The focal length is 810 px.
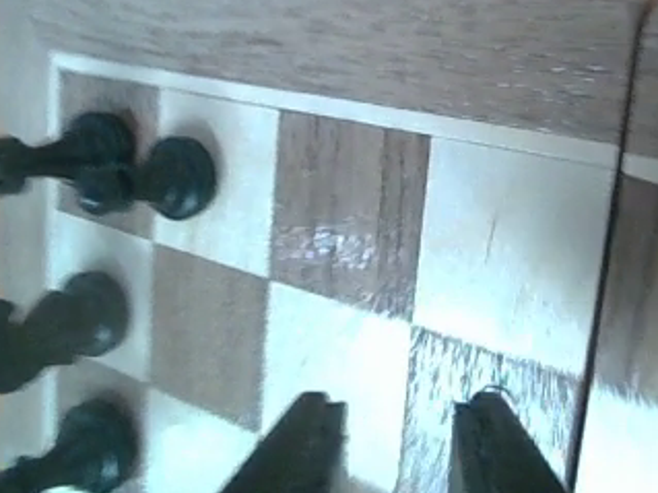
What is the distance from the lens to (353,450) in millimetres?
144

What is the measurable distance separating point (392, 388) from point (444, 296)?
0.020 meters

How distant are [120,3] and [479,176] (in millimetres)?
82

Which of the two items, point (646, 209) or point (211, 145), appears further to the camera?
point (211, 145)

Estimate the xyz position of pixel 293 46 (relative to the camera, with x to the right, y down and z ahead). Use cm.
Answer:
(-0.6, -3.4, 13.5)

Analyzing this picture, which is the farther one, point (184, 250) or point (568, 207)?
point (184, 250)

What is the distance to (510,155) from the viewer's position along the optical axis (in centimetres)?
11.6

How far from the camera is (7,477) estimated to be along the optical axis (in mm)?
162

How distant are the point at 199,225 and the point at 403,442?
0.179ft

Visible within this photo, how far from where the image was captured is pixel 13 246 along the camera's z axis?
191 millimetres

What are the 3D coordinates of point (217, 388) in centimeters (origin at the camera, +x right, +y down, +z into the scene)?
(-2.1, 2.7, 16.1)

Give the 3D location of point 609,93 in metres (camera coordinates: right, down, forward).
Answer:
(0.038, -0.021, 0.106)

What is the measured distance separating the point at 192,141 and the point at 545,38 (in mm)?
70

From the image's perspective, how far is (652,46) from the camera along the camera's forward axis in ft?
0.331

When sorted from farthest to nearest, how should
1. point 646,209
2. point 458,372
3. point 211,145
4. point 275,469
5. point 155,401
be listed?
1. point 155,401
2. point 211,145
3. point 458,372
4. point 646,209
5. point 275,469

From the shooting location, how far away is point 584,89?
0.107 m

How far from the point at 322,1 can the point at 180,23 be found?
0.032 m

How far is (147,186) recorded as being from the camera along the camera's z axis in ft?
0.484

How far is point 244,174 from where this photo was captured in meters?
0.146

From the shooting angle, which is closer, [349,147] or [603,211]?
[603,211]

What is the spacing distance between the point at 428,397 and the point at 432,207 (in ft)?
0.102

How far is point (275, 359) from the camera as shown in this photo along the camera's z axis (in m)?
0.151

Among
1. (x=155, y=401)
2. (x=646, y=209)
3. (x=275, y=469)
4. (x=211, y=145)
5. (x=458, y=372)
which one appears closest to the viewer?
(x=275, y=469)
